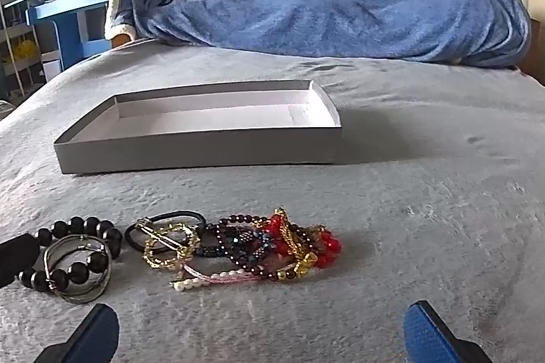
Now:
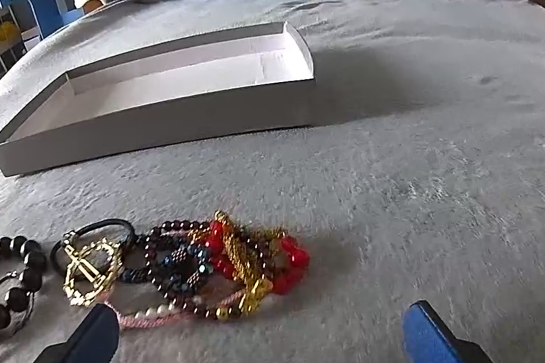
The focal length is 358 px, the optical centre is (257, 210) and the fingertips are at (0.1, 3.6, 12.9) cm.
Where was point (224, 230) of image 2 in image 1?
[282, 221]
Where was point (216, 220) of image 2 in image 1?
[276, 214]
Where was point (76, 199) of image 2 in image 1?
[141, 197]
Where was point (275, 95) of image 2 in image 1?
[307, 136]
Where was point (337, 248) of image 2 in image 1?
[359, 242]
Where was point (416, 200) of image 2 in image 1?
[414, 217]
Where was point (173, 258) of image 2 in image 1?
[241, 238]
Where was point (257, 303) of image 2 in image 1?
[306, 270]
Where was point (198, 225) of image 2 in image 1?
[259, 219]
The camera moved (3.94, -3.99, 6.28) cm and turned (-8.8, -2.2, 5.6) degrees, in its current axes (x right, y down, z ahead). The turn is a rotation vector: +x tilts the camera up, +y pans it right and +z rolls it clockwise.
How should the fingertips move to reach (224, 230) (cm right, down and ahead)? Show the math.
Same point in image 1: (282, 221)
Lens distortion: small
Corrected for the turn = (282, 221) rotated by (8.8, 2.2, -5.6) degrees = (294, 163)
Parallax in x = 294 − 224 = 70 px
Pixels from centre = 294 − 257 = 37 px
Depth = (focal length × move right − pixels from centre × move ahead) / parallax = (358 × 3.94 − 37 × 6.28) / 70 = (1410.52 − 232.36) / 70 = 1178.16 / 70 = 16.8 cm
Right of the camera = (x − centre x) × depth / focal length = (224 − 257) × 16.8 / 358 = -1.5 cm
Down from the camera = (y − centre y) × depth / focal length = (230 − 210) × 16.8 / 358 = 0.9 cm
Offset = (right, down, depth) − fingertips = (-1.5, 0.9, 16.8) − (0.1, 3.6, 12.9) = (-1.6, -2.7, 3.9) cm
If I closed now, would that point be between the fingertips? no
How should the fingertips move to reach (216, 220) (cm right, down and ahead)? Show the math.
Same point in image 1: (276, 214)
Lens distortion: small
Corrected for the turn = (276, 214) rotated by (8.8, 2.2, -5.6) degrees = (288, 156)
Parallax in x = 288 − 216 = 72 px
Pixels from centre = 288 − 257 = 31 px
Depth = (focal length × move right − pixels from centre × move ahead) / parallax = (358 × 3.94 − 31 × 6.28) / 72 = (1410.52 − 194.68) / 72 = 1215.84 / 72 = 16.9 cm
Right of the camera = (x − centre x) × depth / focal length = (216 − 257) × 16.9 / 358 = -1.9 cm
Down from the camera = (y − centre y) × depth / focal length = (220 − 210) × 16.9 / 358 = 0.5 cm
Offset = (right, down, depth) − fingertips = (-1.9, 0.5, 16.9) − (0.1, 3.6, 12.9) = (-2.0, -3.1, 4.0) cm
If I closed now, would that point be between the fingertips? no
